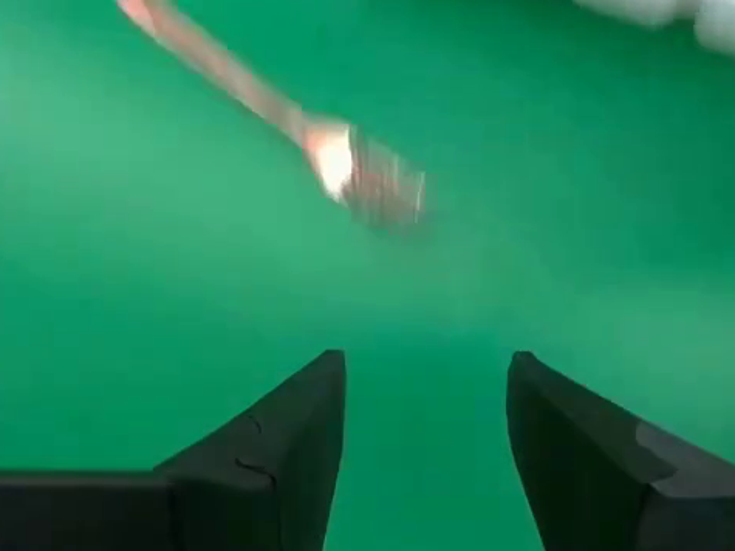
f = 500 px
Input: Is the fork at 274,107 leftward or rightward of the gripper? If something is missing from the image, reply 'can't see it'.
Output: left
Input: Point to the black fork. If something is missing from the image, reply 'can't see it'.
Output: can't see it
